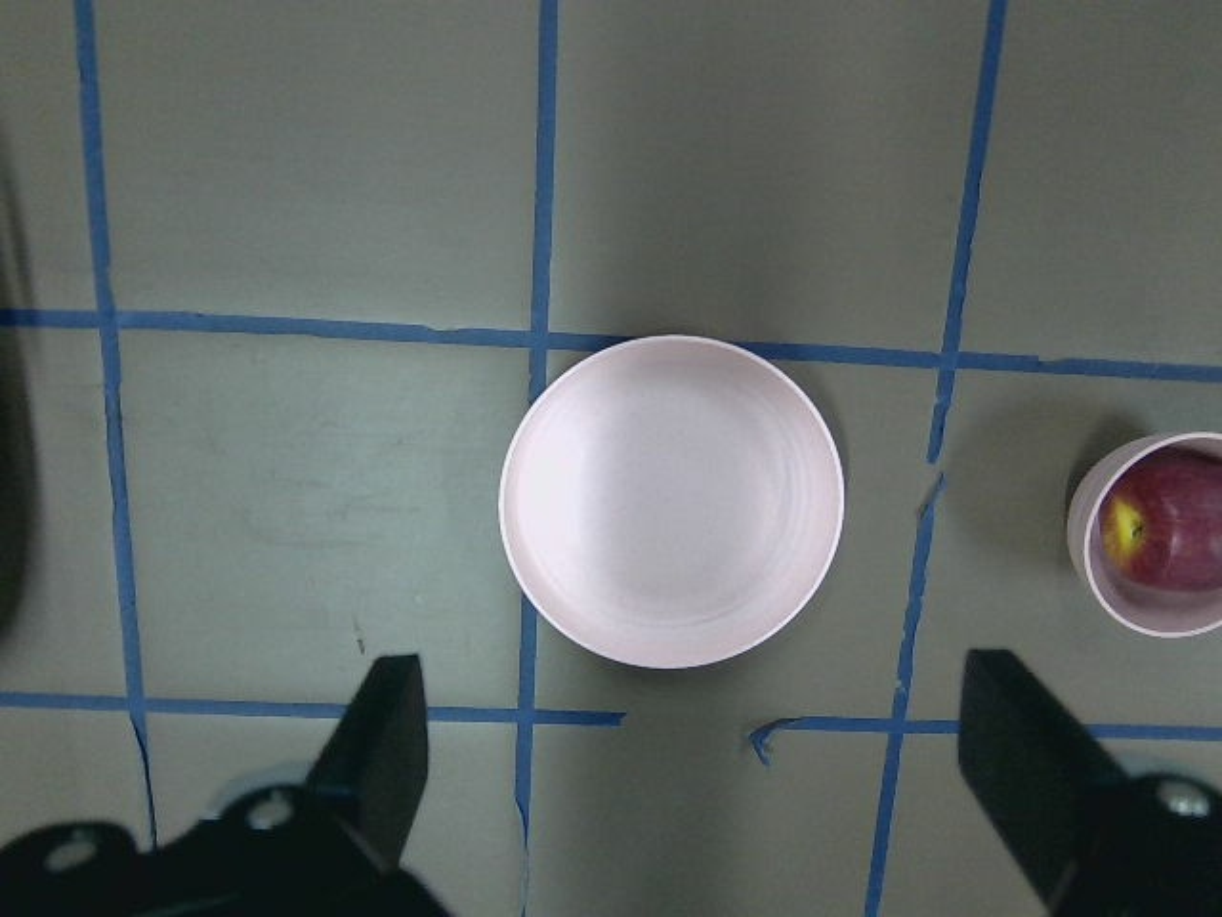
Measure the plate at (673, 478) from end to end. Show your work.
Real span ≈ 19.7 cm
Endpoints: (499, 502), (842, 502)
Apparent span = 842 - 499 = 343 px
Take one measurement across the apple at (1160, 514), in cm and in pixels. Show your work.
Real span ≈ 8.0 cm
Endpoints: (1160, 449), (1160, 587)
Apparent span = 587 - 449 = 138 px
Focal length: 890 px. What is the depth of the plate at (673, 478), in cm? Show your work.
Distance from the camera = focal length × real span / apparent span = 890 × 19.7 / 343 = 51.1 cm
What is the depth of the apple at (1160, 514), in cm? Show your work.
Distance from the camera = focal length × real span / apparent span = 890 × 8.0 / 138 = 51.6 cm
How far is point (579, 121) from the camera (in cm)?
48.7
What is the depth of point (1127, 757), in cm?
59.5
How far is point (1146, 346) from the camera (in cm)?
53.2
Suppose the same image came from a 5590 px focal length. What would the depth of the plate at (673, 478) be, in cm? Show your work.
Distance from the camera = focal length × real span / apparent span = 5590 × 19.7 / 343 = 321.1 cm
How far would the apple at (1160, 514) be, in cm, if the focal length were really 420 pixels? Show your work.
Distance from the camera = focal length × real span / apparent span = 420 × 8.0 / 138 = 24.3 cm
